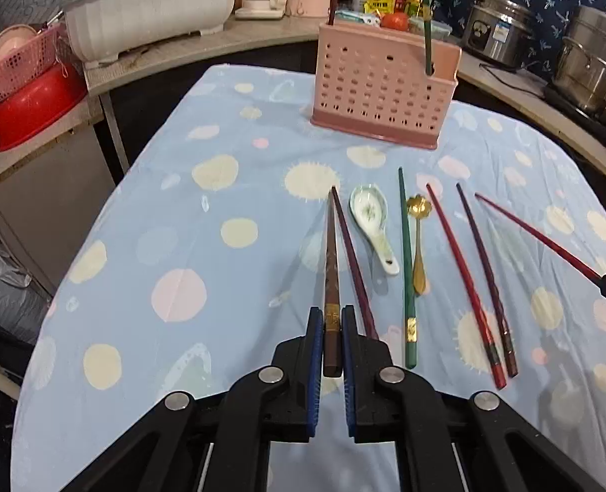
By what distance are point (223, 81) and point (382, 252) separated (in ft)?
1.392

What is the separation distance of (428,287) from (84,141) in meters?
0.648

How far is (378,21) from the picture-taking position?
2.693 feet

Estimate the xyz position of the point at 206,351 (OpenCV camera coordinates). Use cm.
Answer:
(-6.9, 7.5, 20.3)

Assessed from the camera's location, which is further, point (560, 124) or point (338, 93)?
point (560, 124)

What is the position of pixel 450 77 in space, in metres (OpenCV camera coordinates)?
(0.198, -0.232, 0.340)

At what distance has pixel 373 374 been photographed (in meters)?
0.074

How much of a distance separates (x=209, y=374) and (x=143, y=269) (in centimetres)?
11.0

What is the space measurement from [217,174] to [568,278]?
0.420m

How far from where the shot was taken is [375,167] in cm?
35.4

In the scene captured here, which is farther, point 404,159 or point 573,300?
point 404,159

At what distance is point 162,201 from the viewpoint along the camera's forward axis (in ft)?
0.959

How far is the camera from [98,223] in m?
0.275

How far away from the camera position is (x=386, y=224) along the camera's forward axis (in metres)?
0.296

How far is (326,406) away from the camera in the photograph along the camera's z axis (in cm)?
18.4

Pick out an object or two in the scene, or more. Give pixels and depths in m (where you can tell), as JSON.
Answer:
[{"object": "steel pot", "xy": [601, 56]}, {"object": "white ceramic spoon", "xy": [374, 221], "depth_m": 0.293}, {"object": "white dish bin", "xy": [151, 6], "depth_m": 0.417}, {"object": "green chopstick", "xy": [406, 265]}, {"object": "rice cooker", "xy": [501, 30], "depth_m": 0.663}, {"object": "blue dotted cloth", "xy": [181, 221], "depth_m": 0.278}]

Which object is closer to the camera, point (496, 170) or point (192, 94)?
point (496, 170)

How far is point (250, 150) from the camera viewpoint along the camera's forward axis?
0.356 metres
